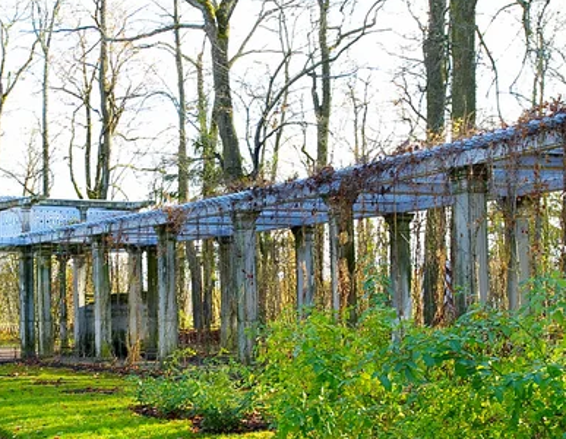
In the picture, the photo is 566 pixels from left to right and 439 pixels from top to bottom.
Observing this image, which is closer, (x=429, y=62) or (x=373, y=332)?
(x=373, y=332)

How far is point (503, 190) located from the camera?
13.0 metres

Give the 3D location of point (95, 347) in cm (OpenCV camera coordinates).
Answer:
(-445, 304, 2124)

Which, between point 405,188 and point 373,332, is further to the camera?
point 405,188

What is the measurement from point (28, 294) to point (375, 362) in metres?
19.4

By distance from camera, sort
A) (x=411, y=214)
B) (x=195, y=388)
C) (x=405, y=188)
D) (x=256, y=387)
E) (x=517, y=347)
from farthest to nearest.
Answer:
1. (x=411, y=214)
2. (x=405, y=188)
3. (x=195, y=388)
4. (x=256, y=387)
5. (x=517, y=347)

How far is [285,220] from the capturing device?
62.6 feet

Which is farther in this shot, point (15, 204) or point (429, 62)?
point (15, 204)

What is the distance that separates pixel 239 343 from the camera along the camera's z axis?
16.1m

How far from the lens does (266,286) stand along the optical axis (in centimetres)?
2201

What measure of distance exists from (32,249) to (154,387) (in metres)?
13.2

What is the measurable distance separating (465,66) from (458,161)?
174 inches

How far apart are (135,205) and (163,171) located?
343 cm

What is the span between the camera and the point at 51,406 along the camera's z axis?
13071 millimetres

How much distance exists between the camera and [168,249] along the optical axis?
18.6m

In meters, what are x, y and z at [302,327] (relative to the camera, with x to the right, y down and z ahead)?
(0.17, 0.95, 7.93)

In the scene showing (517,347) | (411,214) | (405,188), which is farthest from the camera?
(411,214)

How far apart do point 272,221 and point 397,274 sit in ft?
13.0

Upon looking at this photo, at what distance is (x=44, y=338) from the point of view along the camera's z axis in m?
24.0

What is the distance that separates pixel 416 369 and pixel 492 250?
10.9 m

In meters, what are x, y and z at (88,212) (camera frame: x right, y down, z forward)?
(-5.11, -0.17, 23.65)

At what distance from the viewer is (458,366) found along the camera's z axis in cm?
554

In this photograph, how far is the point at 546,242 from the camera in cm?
1342
